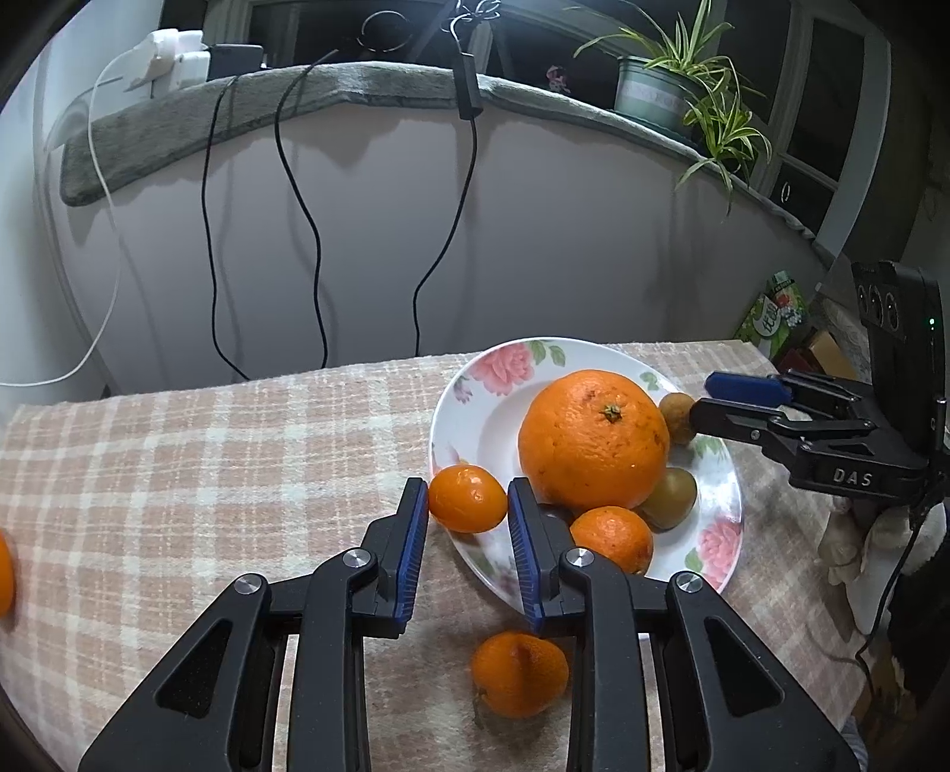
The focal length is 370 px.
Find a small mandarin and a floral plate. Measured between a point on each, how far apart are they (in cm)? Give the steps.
Small mandarin: pixel (468, 498), depth ≈ 11.4 cm
Floral plate: pixel (475, 410), depth ≈ 18.5 cm
Difference across the image ≈ 2.6 cm
Depth difference = 18.5 − 11.4 = 7.1 cm
Distance = √(difference across the image² + depth difference²) = √(2.6² + 7.1²) = 7.6 cm
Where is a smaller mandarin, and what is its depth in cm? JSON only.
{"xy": [611, 537], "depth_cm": 11.6}
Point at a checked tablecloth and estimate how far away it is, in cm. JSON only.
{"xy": [179, 474], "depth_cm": 14.6}
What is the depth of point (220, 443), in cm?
16.5
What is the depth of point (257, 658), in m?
0.048
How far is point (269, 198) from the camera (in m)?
0.266
